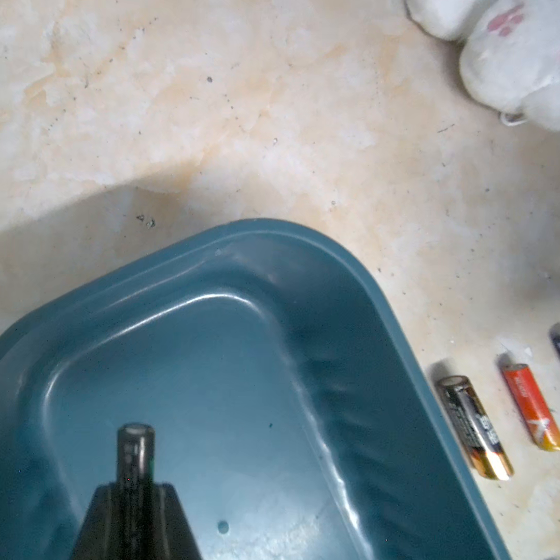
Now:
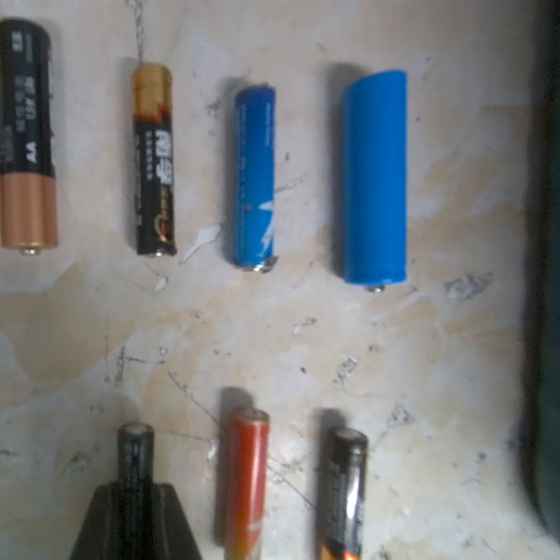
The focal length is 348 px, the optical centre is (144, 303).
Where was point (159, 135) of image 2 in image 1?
out of view
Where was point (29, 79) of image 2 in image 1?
out of view
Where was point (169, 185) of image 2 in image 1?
out of view
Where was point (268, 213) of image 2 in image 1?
out of view
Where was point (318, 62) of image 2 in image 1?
out of view
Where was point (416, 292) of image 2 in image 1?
out of view
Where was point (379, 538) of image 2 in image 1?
out of view
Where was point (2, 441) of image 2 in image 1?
out of view
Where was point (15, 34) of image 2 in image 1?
out of view
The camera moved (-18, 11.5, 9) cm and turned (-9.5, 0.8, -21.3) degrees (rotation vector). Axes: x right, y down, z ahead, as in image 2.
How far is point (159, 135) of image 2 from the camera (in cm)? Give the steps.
Match in image 1: out of view, so can't triangulate
Estimated depth ≈ 8.5 cm
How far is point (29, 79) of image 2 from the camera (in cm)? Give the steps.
Match in image 1: out of view, so can't triangulate
Estimated depth ≈ 7.9 cm
